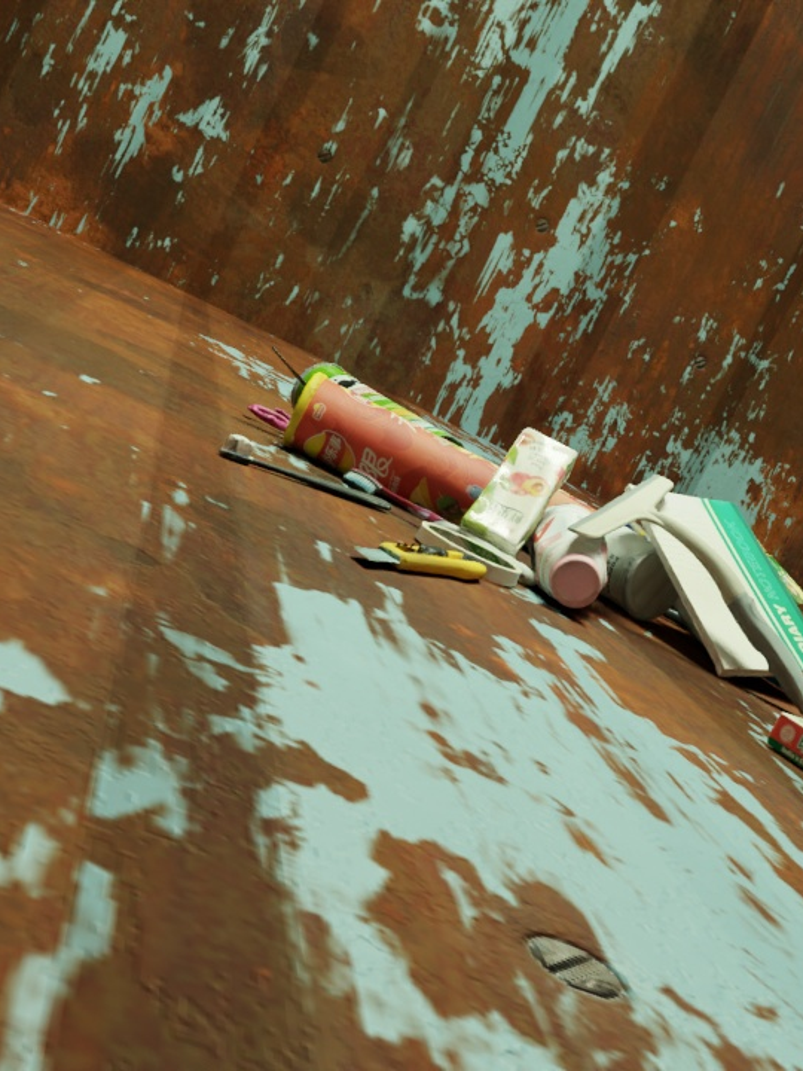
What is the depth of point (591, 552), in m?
1.280
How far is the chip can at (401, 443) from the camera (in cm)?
120.6
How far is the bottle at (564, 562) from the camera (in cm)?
113.5
